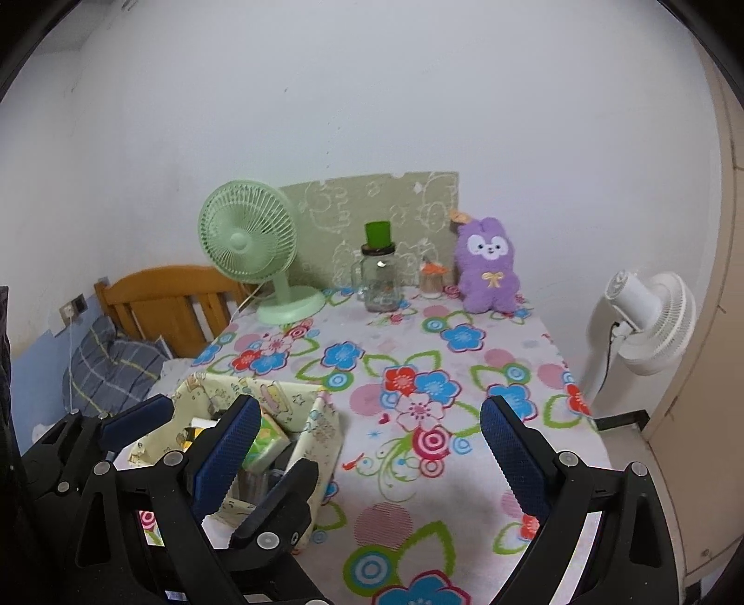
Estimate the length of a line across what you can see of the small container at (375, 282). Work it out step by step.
Physical size ~ 18.4 cm
Edges: (367, 223), (381, 311)
Size in pixels = sqrt((381 - 367)**2 + (311 - 223)**2) = 89 px
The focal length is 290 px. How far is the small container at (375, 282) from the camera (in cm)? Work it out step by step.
Distance from the camera = focal length * physical size / size in pixels = 290 * 18.4 / 89 = 60.0 cm
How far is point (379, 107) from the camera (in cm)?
51.1
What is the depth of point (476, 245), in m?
0.56
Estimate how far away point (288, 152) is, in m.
0.59
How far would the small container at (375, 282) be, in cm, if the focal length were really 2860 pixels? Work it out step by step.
Distance from the camera = focal length * physical size / size in pixels = 2860 * 18.4 / 89 = 591.3 cm
